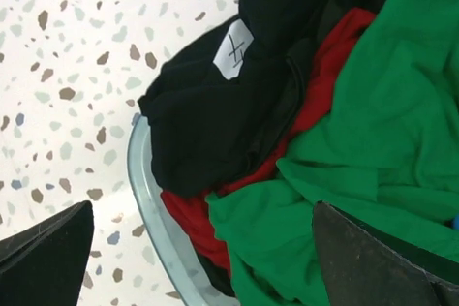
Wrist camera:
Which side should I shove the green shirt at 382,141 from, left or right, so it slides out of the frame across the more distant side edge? right
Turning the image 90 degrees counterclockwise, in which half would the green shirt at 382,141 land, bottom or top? top
